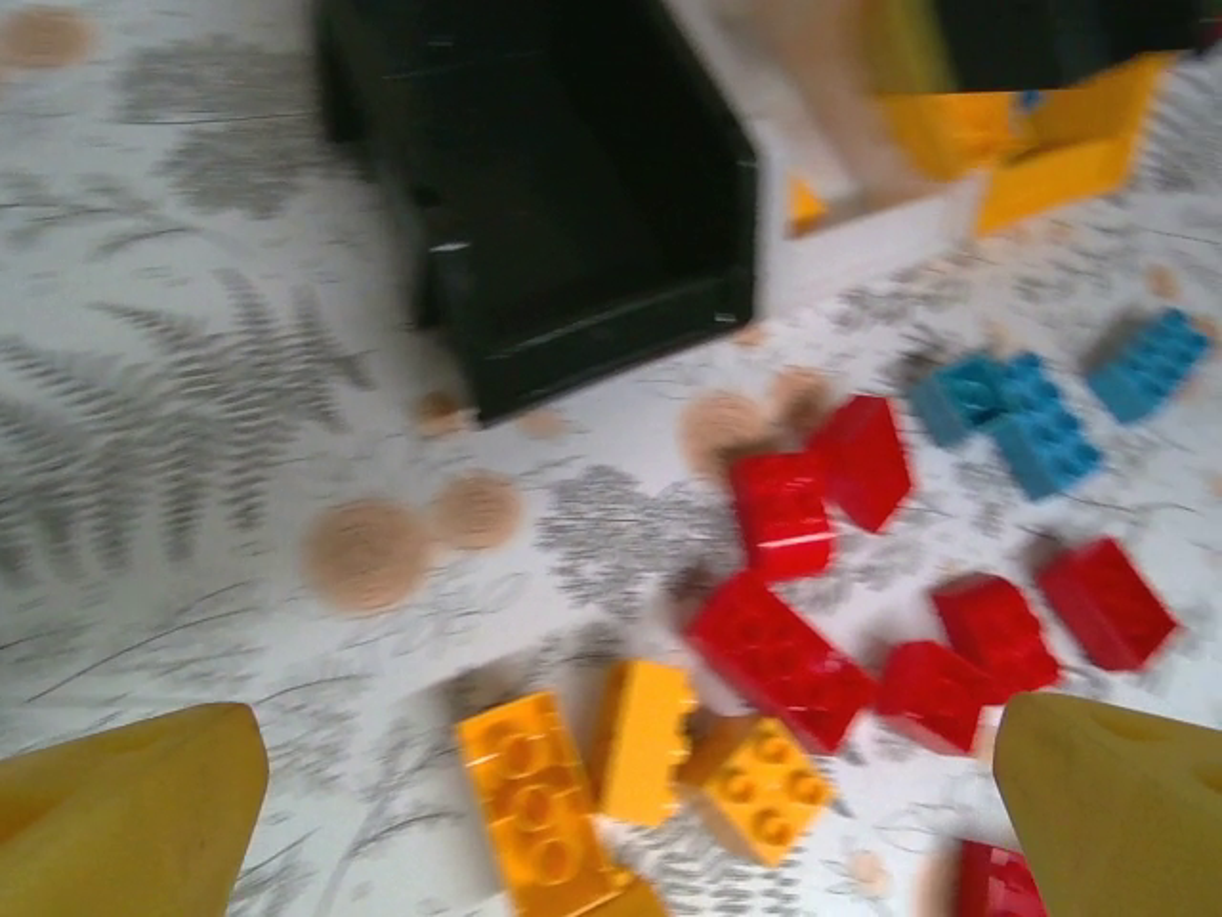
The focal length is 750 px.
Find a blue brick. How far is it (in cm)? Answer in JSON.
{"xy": [957, 402], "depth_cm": 32.1}
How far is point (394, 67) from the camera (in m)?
0.311
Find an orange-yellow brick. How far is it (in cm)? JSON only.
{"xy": [520, 755], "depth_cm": 23.0}
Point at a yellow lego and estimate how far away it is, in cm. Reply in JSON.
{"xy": [753, 784], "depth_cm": 22.4}
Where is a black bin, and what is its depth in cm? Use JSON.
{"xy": [554, 144], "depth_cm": 32.7}
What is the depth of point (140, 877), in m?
0.072
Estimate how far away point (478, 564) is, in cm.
26.5
